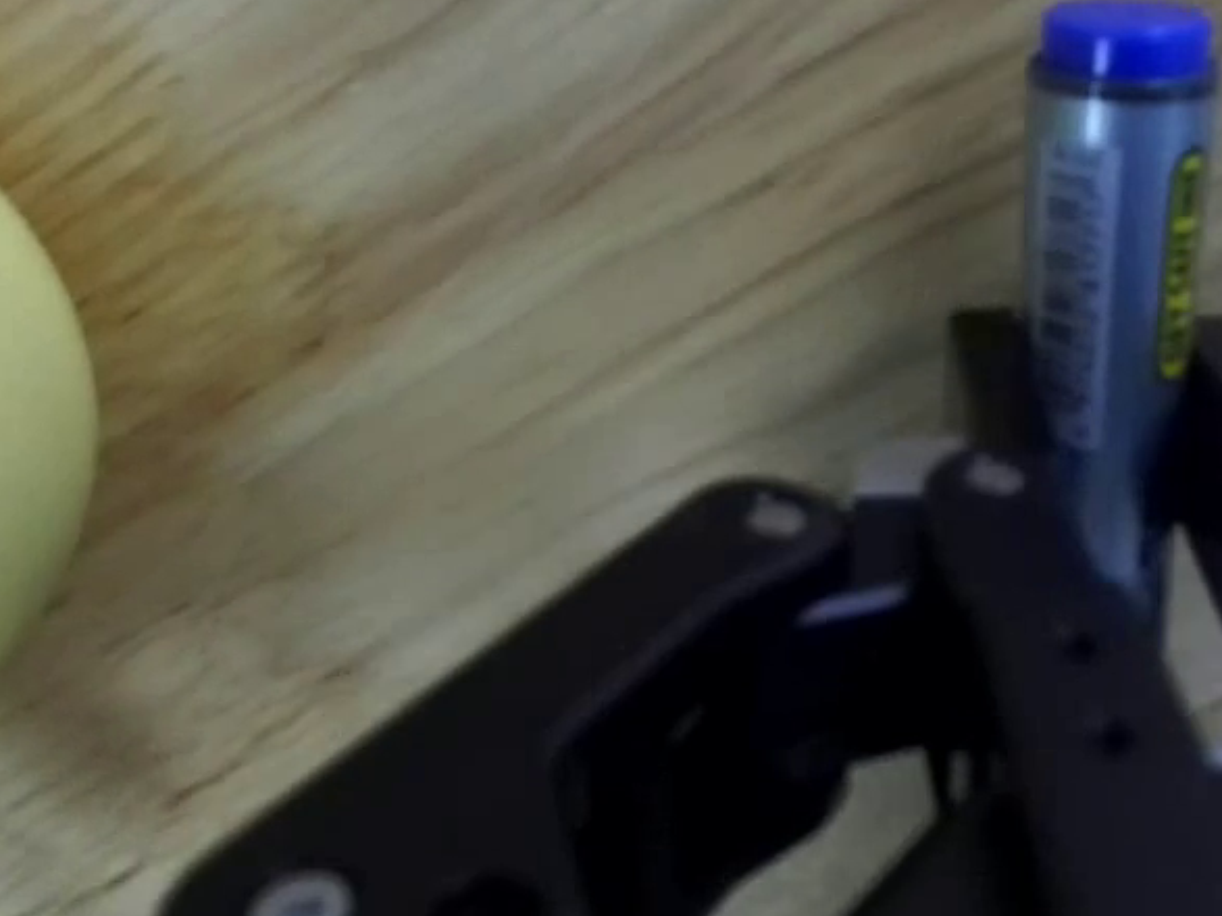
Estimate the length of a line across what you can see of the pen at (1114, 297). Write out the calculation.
Actual size ~ 1.7 cm
Endpoints: (1026, 296), (1192, 299)
Size in pixels = sqrt((1192 - 1026)**2 + (299 - 296)**2) = 166 px
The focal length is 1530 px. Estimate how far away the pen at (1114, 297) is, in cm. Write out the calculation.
Distance from the camera = focal length * actual size / size in pixels = 1530 * 1.7 / 166 = 15.7 cm
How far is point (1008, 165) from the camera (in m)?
0.18
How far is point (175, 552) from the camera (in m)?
0.19
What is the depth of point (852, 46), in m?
0.17
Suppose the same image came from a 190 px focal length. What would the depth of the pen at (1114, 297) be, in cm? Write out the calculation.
Distance from the camera = focal length * actual size / size in pixels = 190 * 1.7 / 166 = 1.9 cm
